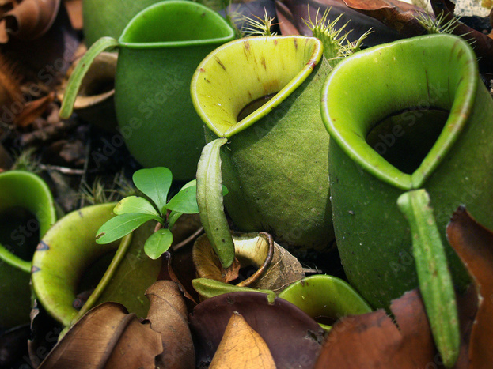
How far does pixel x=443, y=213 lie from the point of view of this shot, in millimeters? 147 mm
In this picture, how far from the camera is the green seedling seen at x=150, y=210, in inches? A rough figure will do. 7 in
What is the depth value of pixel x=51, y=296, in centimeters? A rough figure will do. 19 cm
